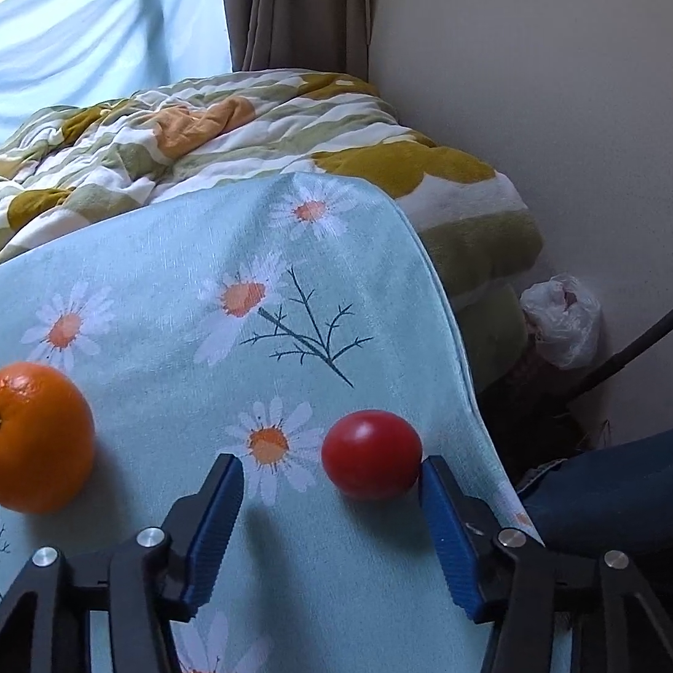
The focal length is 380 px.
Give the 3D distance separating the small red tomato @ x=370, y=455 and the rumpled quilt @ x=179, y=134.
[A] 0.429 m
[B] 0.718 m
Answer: [B] 0.718 m
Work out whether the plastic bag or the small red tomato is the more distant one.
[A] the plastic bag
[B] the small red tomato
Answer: [A] the plastic bag
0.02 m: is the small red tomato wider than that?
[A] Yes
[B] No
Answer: [A] Yes
